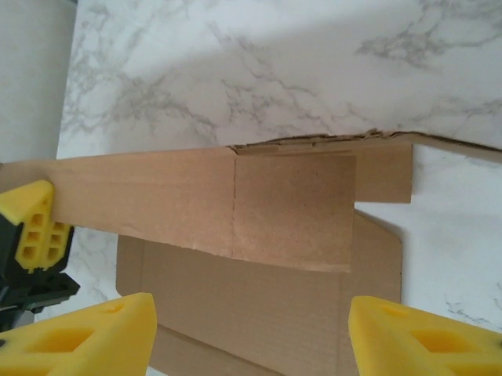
Relative to my fingers, the cardboard at pixel (278, 319) is on my right.
Measured from the camera, the cardboard at pixel (278, 319) is 292 mm away.
